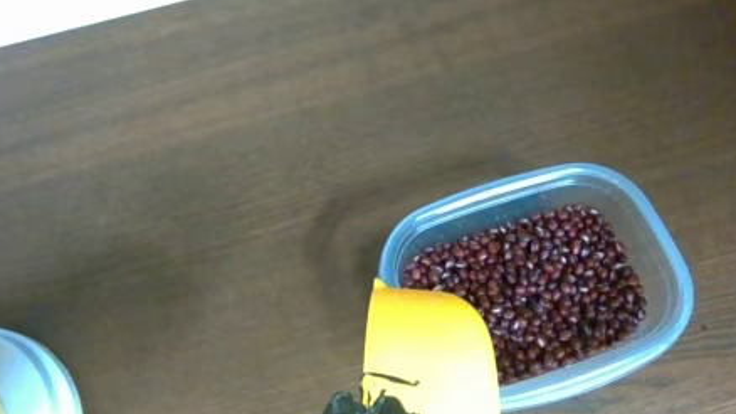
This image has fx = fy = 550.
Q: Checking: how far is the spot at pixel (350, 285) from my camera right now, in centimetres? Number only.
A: 37.1
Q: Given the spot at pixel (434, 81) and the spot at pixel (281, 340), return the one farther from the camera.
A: spot at pixel (434, 81)
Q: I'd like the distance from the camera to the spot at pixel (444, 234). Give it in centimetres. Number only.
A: 32.7
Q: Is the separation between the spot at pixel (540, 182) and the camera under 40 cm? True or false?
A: true
